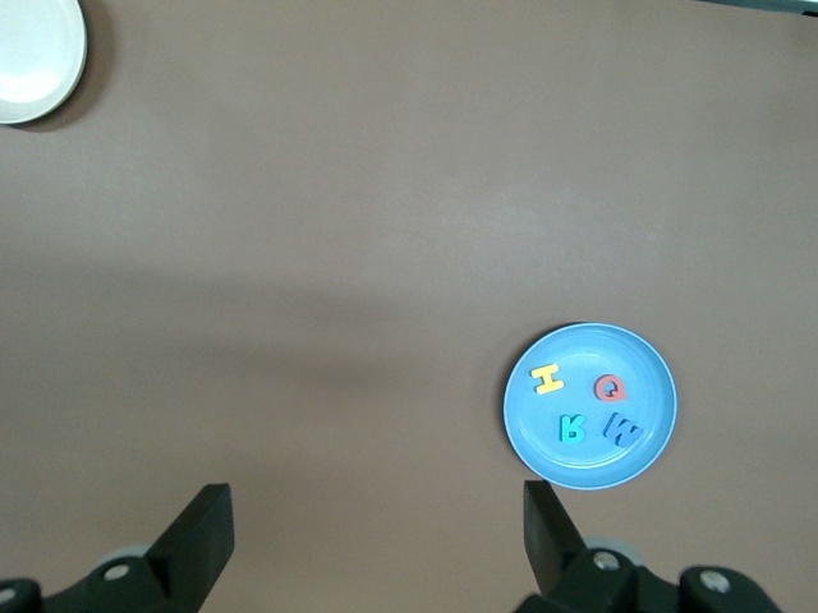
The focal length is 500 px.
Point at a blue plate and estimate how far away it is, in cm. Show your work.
Location: (589, 409)
Edges: (504, 406), (676, 406)
Size in the image = 676 - 504 = 172 px
Actual size ≈ 19.6 cm
Distance = focal length × actual size / size in the image = 500 × 19.6 / 172 = 57.0 cm
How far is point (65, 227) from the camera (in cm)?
59.3
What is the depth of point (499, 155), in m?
0.564
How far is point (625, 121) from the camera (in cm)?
55.5
